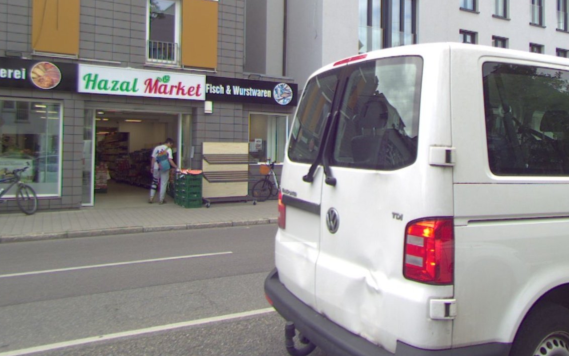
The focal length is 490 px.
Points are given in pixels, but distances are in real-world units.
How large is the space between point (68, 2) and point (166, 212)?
17.8 ft

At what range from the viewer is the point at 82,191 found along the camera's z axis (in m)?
13.2

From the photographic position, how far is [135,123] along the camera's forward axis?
2184cm

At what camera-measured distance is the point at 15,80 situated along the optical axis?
1172 cm

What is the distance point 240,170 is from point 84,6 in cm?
549

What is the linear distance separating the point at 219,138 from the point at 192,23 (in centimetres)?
304

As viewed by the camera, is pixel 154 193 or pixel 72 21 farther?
pixel 154 193

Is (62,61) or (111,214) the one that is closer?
(111,214)

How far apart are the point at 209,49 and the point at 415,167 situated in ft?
39.7

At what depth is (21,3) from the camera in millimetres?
11757

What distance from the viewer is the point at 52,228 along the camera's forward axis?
9297 mm

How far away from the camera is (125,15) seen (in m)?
12.6

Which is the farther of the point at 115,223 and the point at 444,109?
the point at 115,223

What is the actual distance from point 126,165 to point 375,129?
64.6 ft

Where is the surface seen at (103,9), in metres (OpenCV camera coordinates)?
(-4.39, -3.98, 12.40)

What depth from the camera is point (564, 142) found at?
3.99 m

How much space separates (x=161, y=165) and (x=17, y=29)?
4.45 m

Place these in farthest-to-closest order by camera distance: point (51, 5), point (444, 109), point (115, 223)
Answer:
point (51, 5) → point (115, 223) → point (444, 109)

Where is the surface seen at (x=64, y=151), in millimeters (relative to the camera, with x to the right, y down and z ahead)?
(-5145, -632, 12324)

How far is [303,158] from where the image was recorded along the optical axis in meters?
2.91

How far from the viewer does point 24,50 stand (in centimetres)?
1184

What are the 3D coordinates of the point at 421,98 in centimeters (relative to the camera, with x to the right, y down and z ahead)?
(63, -35, 219)

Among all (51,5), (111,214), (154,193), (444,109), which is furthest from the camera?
(154,193)
